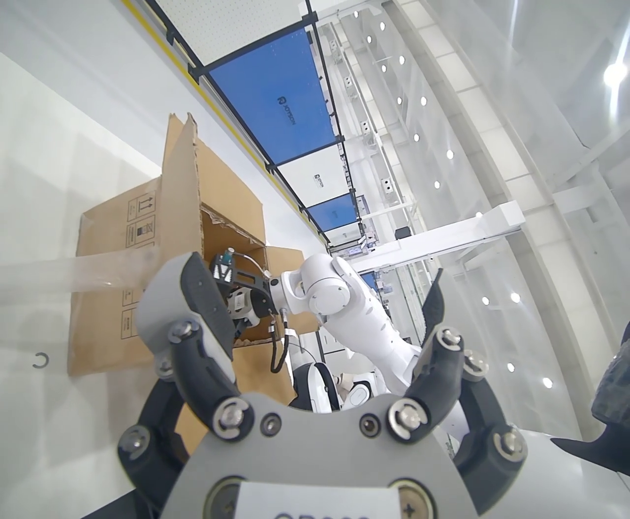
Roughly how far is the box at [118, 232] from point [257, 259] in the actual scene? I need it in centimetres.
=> 29 centimeters
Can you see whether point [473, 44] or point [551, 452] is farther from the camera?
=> point [473, 44]
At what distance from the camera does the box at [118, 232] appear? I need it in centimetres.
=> 30 centimeters
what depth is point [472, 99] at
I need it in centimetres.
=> 443 centimeters
